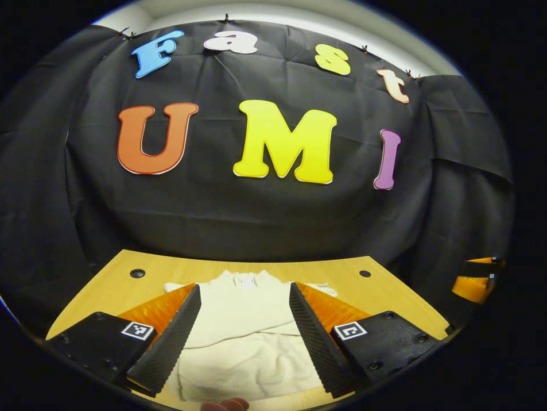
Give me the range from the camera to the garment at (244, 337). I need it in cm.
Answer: ~26.7 centimetres
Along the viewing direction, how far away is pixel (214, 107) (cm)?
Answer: ~49.0 centimetres
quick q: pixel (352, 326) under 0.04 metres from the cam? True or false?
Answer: false
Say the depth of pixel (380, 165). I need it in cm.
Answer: ~62.6 centimetres
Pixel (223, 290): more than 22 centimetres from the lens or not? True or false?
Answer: true
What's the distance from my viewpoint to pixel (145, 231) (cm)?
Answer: ~52.0 centimetres
